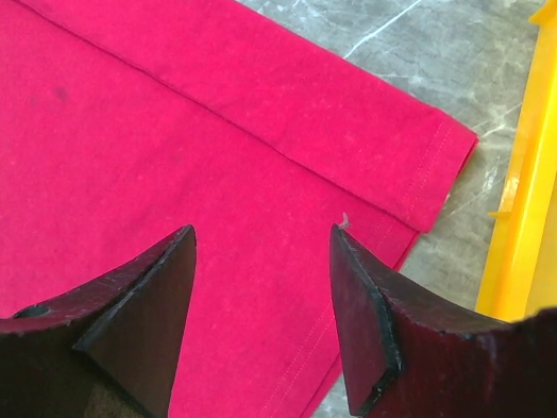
Is the claim 'the yellow tray at (546, 260) is not on the right side of the photo' correct?
no
Were the crimson cloth at (114, 105) exchanged with an item placed at the very middle of the picture, in which direction, right or left, would the crimson cloth at (114, 105) be carried?
right
If the crimson cloth at (114, 105) were pushed to the left in the image, would it end up nearer the photo's centre?
no
